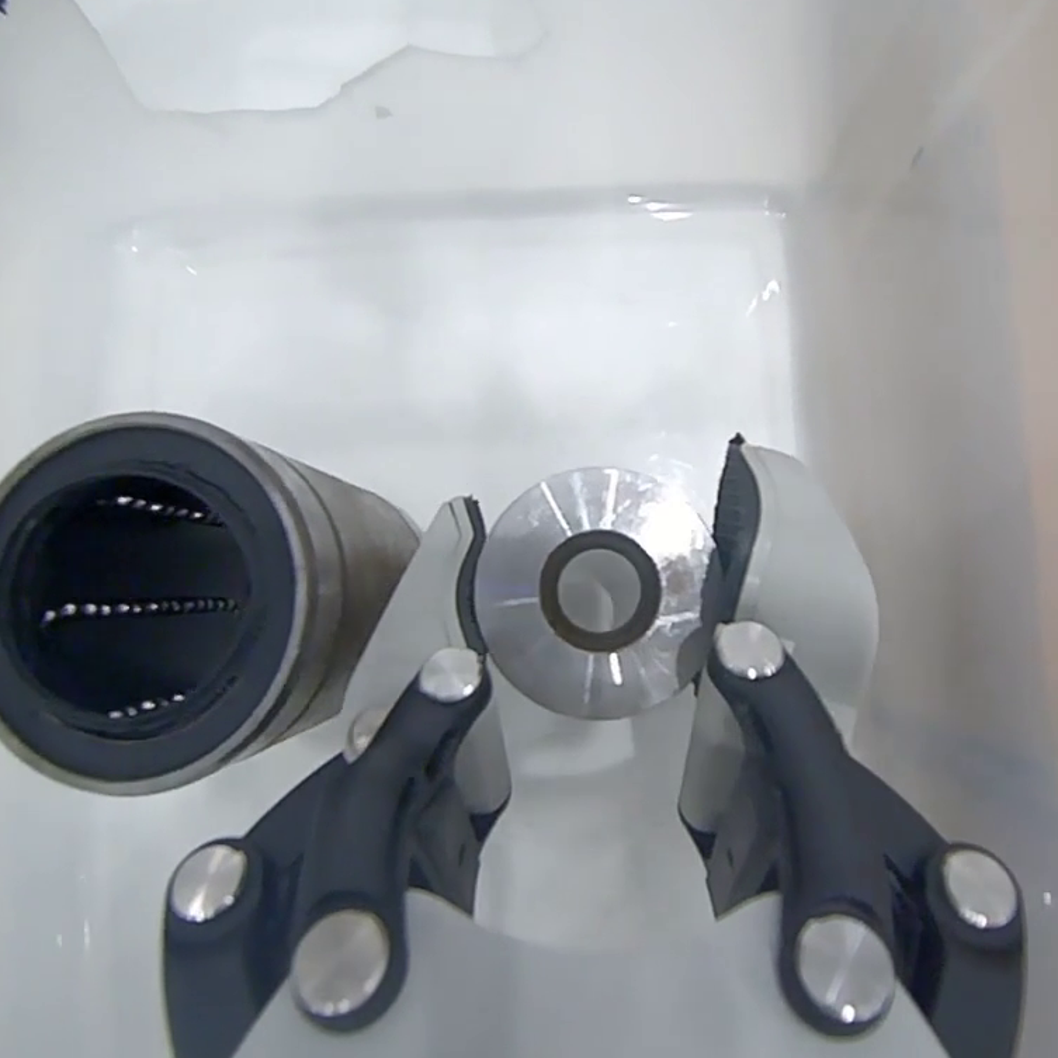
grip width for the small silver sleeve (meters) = 0.036
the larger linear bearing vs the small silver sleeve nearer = larger linear bearing
